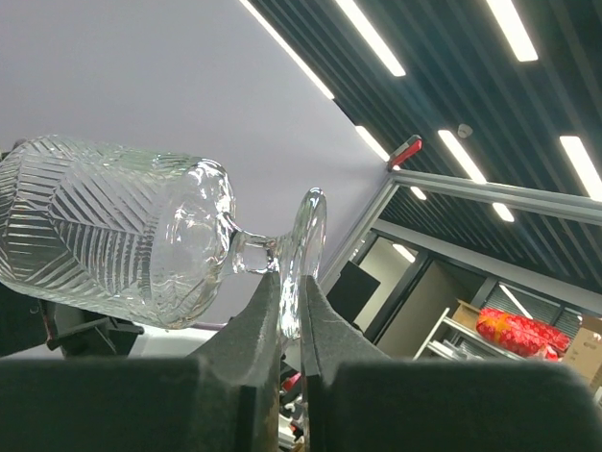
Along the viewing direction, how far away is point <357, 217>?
From the lens, point <357, 217> is about 108.2cm away.

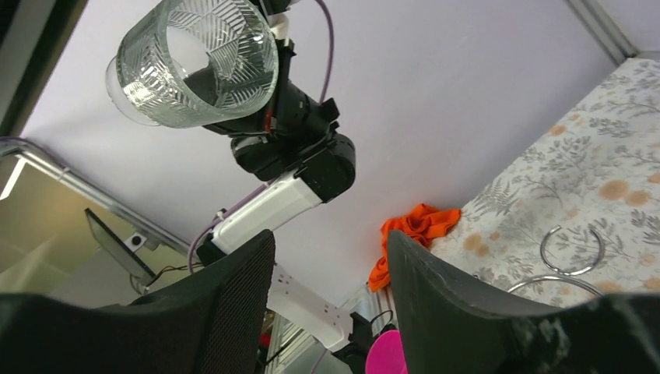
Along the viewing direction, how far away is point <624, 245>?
From the lens, point <624, 245> is about 47.3cm away.

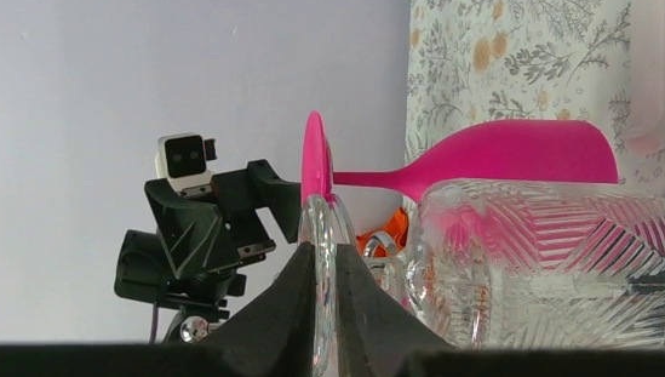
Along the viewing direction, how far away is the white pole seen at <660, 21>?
From the lens, the white pole seen at <660, 21> is about 32.9cm away.

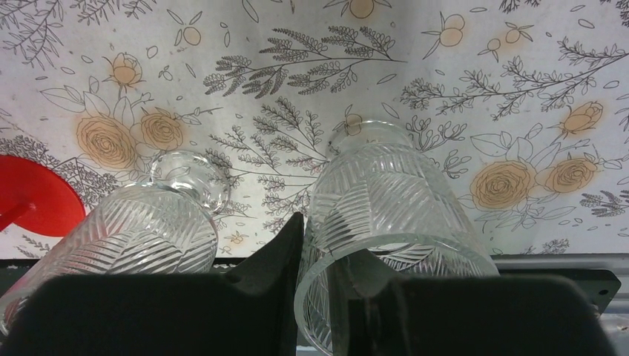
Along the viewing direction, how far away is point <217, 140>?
From the lens, point <217, 140> is about 20.3cm away.

